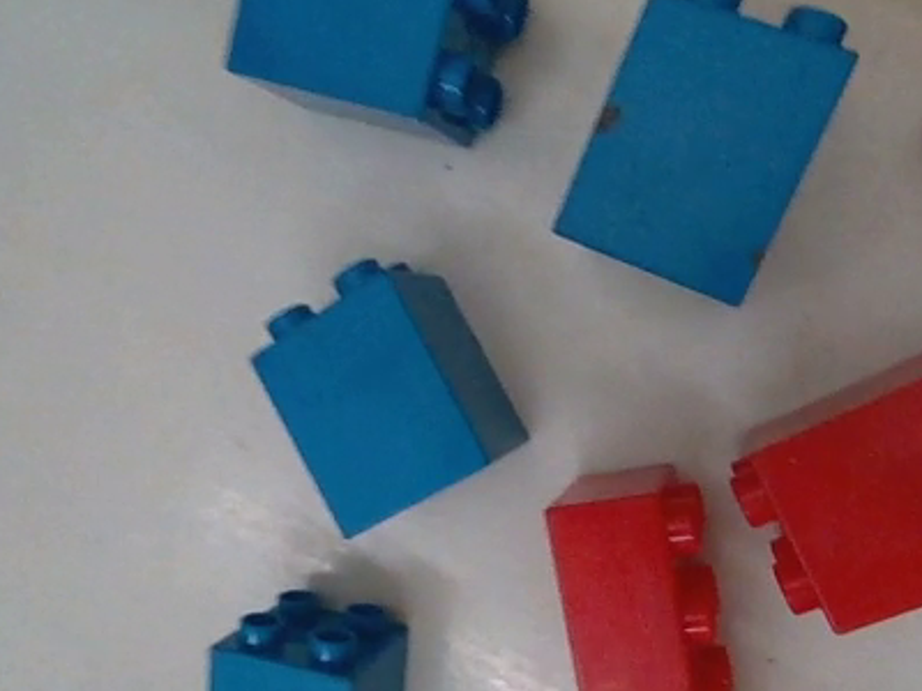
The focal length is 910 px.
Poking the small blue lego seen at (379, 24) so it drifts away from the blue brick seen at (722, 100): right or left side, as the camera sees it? right
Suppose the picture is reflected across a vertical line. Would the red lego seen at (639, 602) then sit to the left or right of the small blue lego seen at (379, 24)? left
